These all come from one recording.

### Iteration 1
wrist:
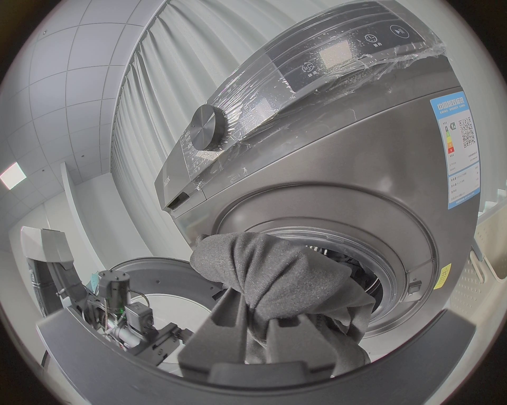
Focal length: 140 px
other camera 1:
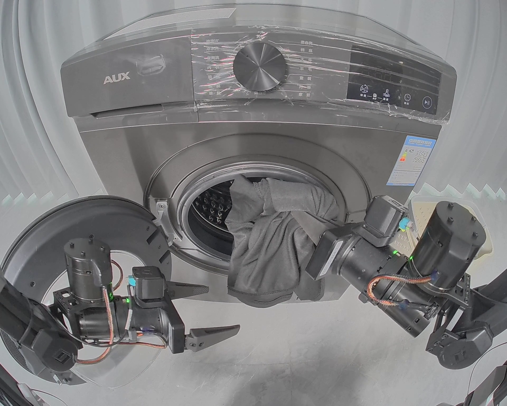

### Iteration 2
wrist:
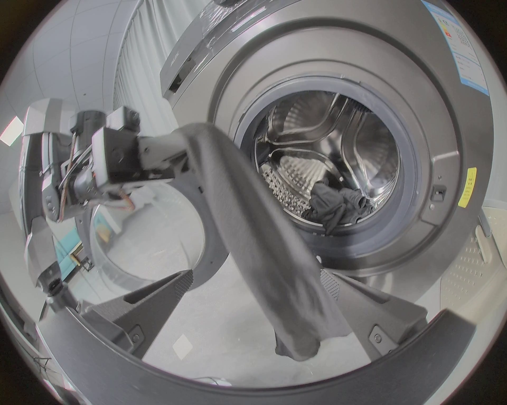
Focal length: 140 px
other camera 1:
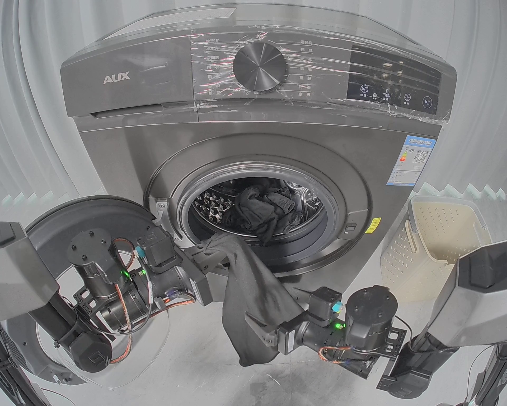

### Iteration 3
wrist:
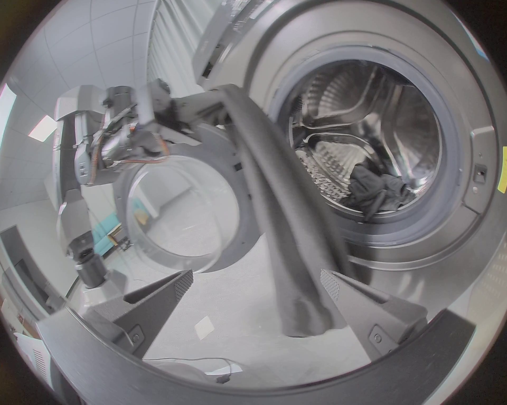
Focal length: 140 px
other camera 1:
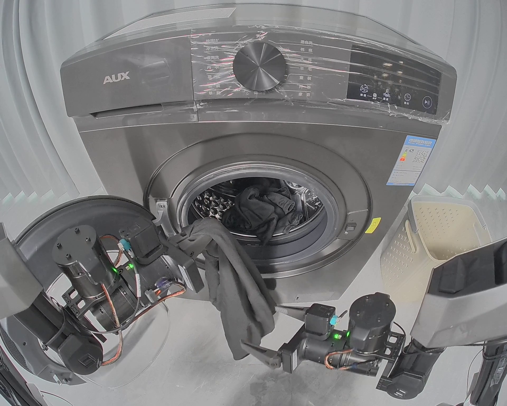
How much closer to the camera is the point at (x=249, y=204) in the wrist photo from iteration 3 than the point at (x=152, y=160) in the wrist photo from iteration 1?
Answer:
885 mm.
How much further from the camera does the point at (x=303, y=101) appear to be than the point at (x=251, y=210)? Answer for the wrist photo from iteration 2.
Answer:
251 mm.
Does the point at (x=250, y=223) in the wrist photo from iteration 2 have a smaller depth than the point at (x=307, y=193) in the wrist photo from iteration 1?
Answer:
Yes.
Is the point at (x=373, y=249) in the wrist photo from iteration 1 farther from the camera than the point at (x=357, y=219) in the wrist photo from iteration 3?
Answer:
No.
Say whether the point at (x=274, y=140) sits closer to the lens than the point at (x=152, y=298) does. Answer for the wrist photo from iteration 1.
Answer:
Yes.
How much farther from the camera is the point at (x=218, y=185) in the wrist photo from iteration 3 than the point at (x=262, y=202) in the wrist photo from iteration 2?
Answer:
181 mm.
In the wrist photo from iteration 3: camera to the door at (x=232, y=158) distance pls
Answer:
292 mm.
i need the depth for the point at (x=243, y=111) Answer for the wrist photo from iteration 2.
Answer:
198 mm.
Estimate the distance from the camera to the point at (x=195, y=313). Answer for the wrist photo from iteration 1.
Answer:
265 mm.
